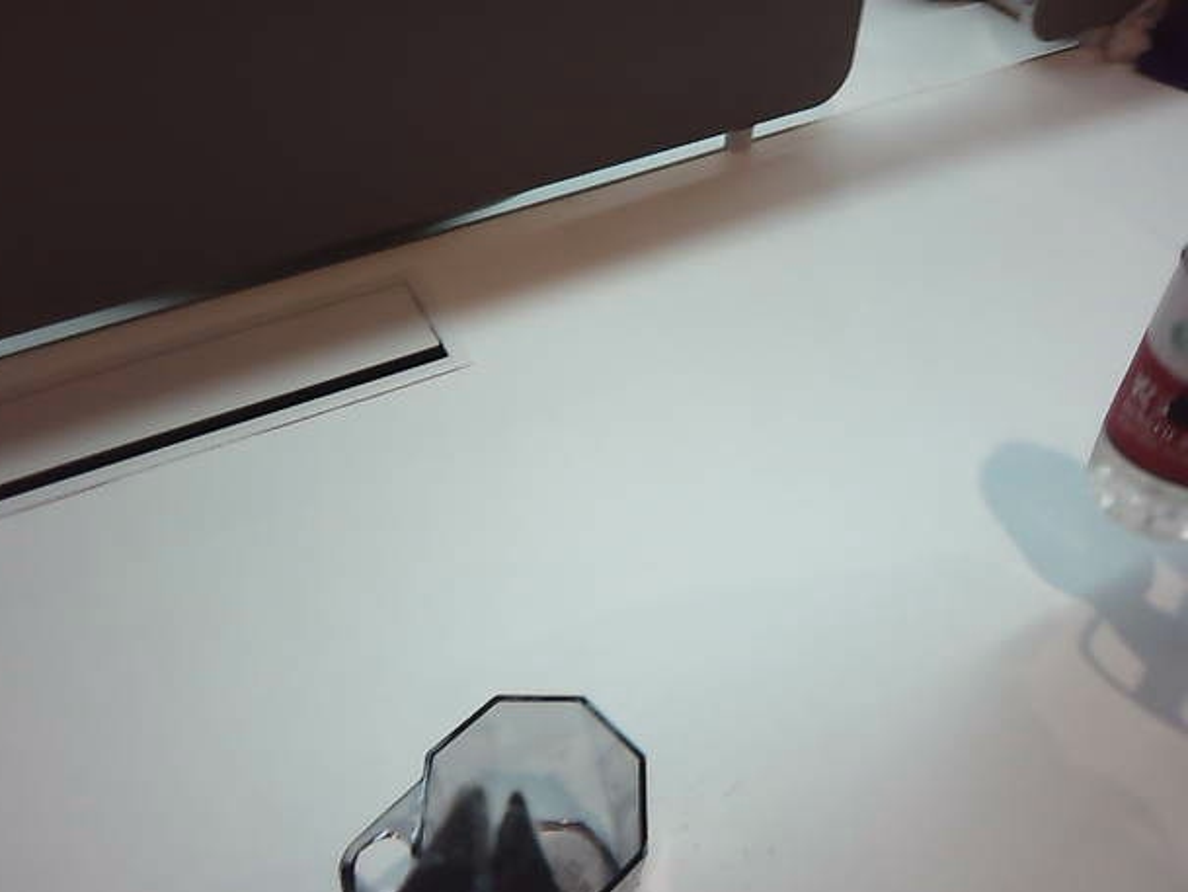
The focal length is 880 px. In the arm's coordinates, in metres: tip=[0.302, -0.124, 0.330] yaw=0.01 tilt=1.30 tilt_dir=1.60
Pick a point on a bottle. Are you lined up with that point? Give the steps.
Bottle: pixel (1138, 467)
Spot straight below the gripper: below the image
Offset right in the image ≈ 0.221 m
Offset up in the image ≈ 0.222 m
Image right, in the arm's axes = (cos(yaw), sin(yaw)) = (cos(0.01), sin(0.01)) = (1.000, 0.010)
Image up, in the arm's axes = (-sin(yaw), cos(yaw)) = (-0.010, 1.000)
Move = offset right · image right + offset up · image up = 0.221 · (1.000, 0.010) + 0.222 · (-0.010, 1.000) = (0.219, 0.224) m
Goal = tip + move = (0.302, -0.124) + (0.219, 0.224) = (0.521, 0.100) m
Distance to move = √(0.219² + 0.224²) = 0.313 m
Lined up (within 0.02 m)? 0.313 ≥ 0.02, so no
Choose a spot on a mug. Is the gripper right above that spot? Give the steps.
Mug: pixel (553, 750)
Spot straight below the gripper: below the image
Offset right in the image ≈ -0.020 m
Offset up in the image ≈ 0.128 m
Image right, in the arm's axes = (cos(yaw), sin(yaw)) = (cos(0.01), sin(0.01)) = (1.000, 0.010)
Image up, in the arm's axes = (-sin(yaw), cos(yaw)) = (-0.010, 1.000)
Move = offset right · image right + offset up · image up = -0.020 · (1.000, 0.010) + 0.128 · (-0.010, 1.000) = (-0.021, 0.128) m
Goal = tip + move = (0.302, -0.124) + (-0.021, 0.128) = (0.281, 0.004) m
Distance to move = √((-0.021)² + 0.128²) = 0.130 m
Lined up (within 0.02 m)? 0.130 ≥ 0.02, so no
